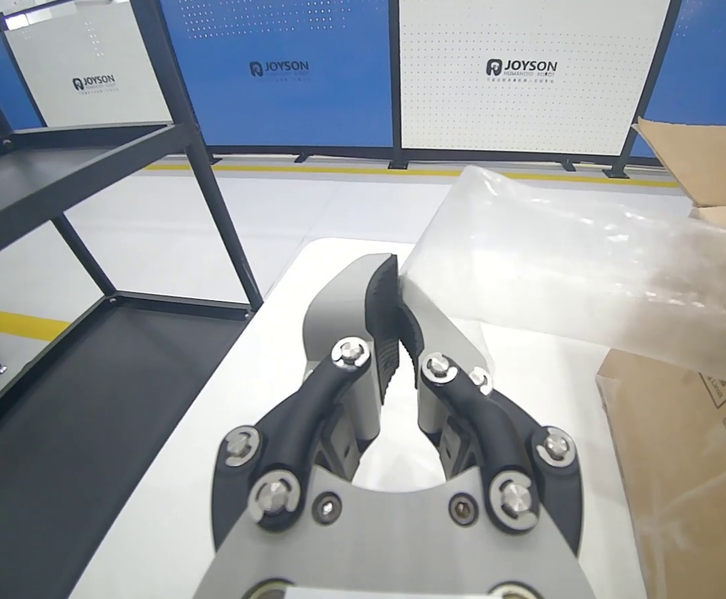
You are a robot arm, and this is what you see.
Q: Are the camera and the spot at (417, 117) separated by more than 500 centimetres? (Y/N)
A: N
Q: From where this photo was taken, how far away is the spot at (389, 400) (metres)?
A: 0.27 metres, roughly.
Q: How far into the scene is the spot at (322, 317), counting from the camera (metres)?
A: Its depth is about 0.10 metres.
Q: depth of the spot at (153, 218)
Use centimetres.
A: The spot at (153, 218) sits about 186 centimetres away.
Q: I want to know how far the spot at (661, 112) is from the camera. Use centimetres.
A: 161 centimetres from the camera.
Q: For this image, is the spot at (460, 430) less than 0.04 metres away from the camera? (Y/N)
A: N
